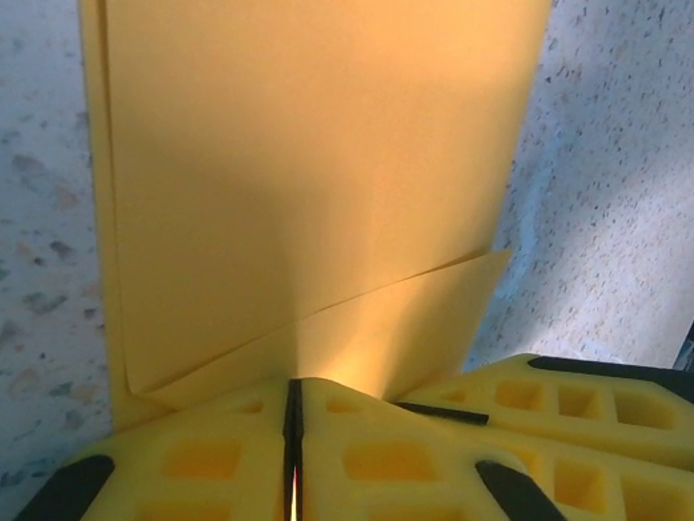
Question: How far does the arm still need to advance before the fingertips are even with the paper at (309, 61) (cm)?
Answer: 0.6

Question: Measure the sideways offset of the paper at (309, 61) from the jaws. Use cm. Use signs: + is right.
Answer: 0.2

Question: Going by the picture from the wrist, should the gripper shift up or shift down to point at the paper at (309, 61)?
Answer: up

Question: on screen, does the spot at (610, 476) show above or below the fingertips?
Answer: below

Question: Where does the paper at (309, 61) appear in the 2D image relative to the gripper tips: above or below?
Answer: above

